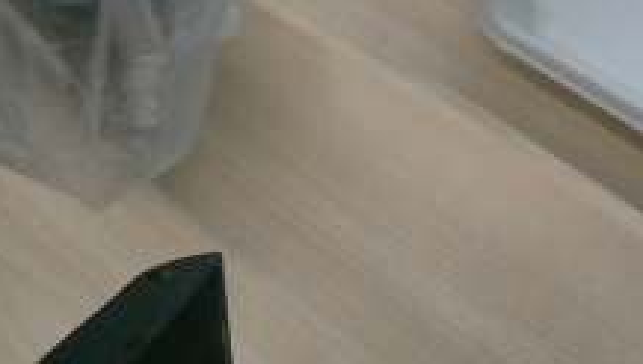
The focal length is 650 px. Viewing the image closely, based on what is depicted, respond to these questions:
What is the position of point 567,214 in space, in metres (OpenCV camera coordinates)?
(0.072, 0.009, 0.180)

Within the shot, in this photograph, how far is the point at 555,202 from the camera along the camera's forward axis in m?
0.18

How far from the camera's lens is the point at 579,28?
0.671 ft

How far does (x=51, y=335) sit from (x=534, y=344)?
0.470 ft

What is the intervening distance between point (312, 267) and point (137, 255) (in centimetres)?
5.6

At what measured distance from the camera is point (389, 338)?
17.7 cm

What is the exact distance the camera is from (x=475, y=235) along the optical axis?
0.18m

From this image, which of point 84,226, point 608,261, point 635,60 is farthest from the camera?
point 84,226

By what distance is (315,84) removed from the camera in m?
0.22

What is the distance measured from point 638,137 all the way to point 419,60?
7.5 cm

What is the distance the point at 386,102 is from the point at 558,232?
0.07 metres

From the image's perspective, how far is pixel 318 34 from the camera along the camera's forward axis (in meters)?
0.23

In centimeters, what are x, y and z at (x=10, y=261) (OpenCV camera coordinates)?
(-9.7, 2.6, 22.0)

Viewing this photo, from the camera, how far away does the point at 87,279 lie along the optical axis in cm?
21.0

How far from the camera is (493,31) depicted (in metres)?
0.19

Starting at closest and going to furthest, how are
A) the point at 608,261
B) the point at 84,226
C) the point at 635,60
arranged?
the point at 608,261, the point at 635,60, the point at 84,226

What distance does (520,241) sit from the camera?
7.08 inches

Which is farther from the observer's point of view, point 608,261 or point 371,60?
point 371,60

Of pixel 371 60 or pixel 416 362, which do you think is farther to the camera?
pixel 371 60

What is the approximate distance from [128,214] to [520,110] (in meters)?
0.13

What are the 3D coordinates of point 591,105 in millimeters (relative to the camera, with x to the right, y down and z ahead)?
(84, -24, 193)

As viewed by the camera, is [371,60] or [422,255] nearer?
[422,255]
